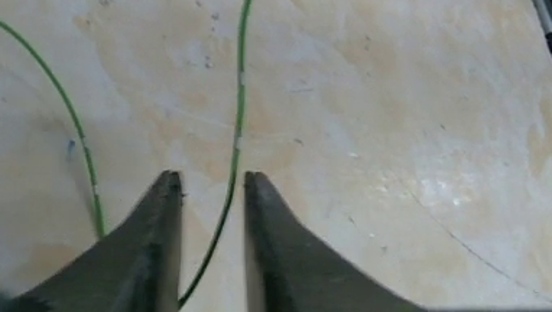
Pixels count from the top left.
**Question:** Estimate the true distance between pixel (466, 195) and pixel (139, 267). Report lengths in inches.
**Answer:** 8.3 inches

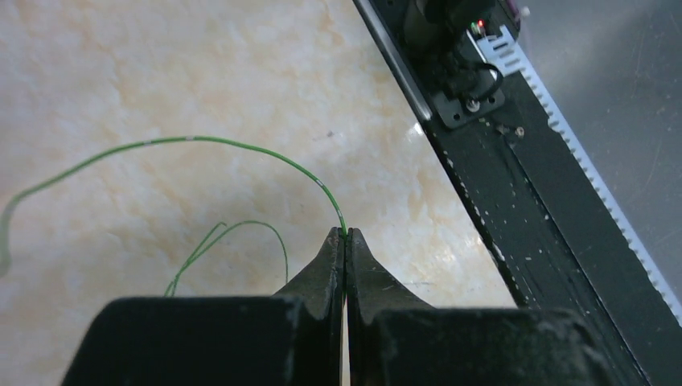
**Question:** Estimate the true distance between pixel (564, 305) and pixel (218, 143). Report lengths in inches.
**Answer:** 14.2 inches

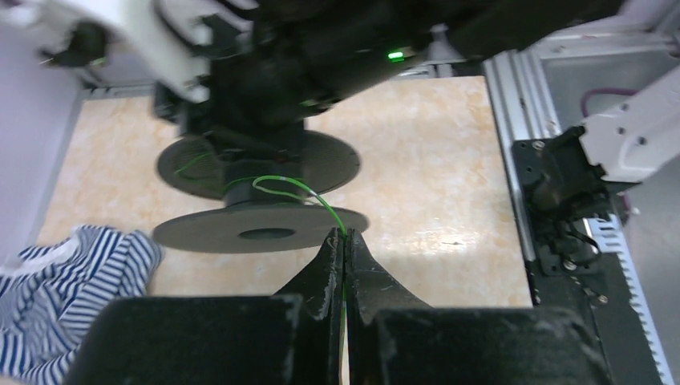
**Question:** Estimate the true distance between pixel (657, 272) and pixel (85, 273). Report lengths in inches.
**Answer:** 29.2 inches

